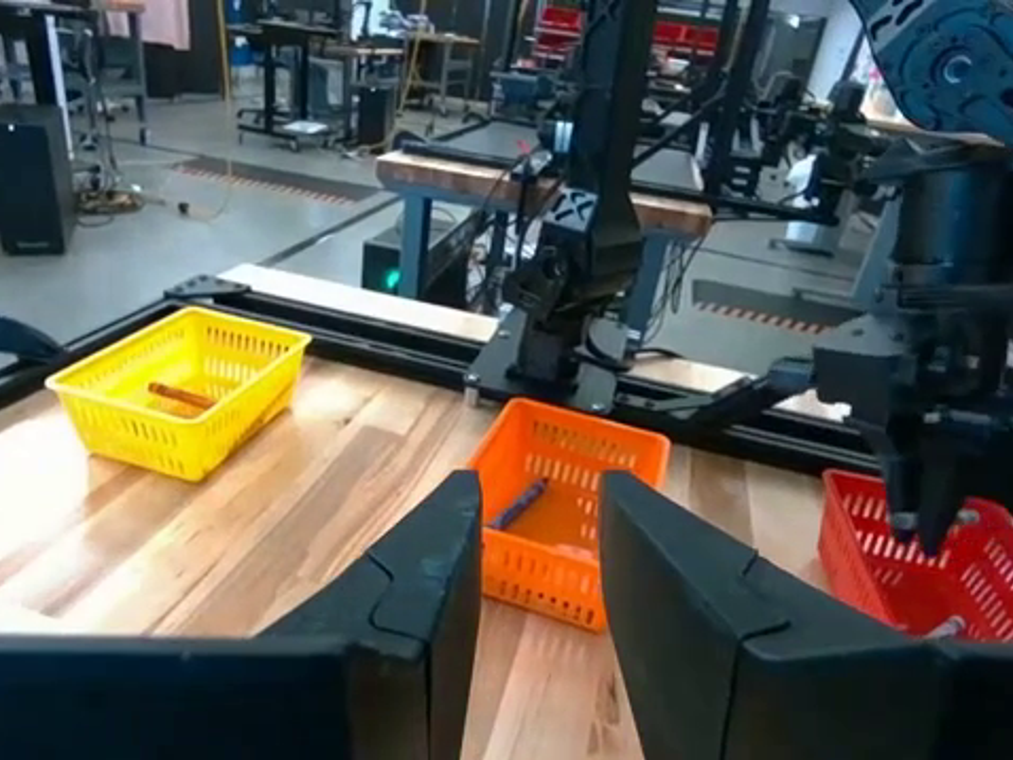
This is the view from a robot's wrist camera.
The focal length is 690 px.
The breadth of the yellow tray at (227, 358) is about 16.8 centimetres.
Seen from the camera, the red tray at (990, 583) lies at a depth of 41.4 centimetres.
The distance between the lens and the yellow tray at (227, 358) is 56.0 centimetres.
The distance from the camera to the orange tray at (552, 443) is 48.8 centimetres.
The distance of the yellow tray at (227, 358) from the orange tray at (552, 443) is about 27.4 centimetres.
